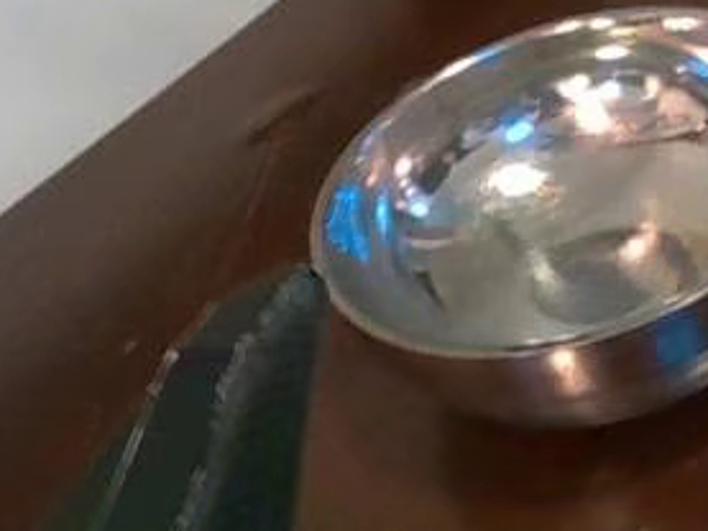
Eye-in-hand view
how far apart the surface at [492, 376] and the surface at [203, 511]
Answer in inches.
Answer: approximately 8.0 inches
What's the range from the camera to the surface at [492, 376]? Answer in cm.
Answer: approximately 27.4 centimeters
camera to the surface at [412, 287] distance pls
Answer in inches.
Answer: approximately 12.9 inches
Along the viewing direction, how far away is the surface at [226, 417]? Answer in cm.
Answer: approximately 8.4 centimeters
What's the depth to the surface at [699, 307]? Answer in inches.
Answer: approximately 10.3 inches
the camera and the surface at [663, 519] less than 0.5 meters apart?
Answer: yes
